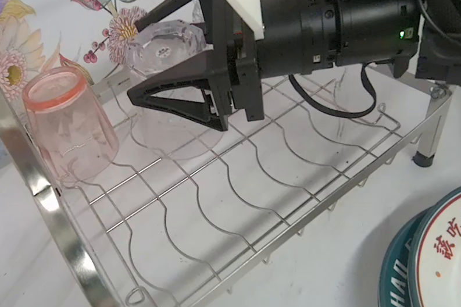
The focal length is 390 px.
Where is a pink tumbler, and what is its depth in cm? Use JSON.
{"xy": [71, 132], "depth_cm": 34.1}
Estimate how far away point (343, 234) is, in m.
0.344
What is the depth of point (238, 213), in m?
0.377
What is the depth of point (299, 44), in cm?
27.0
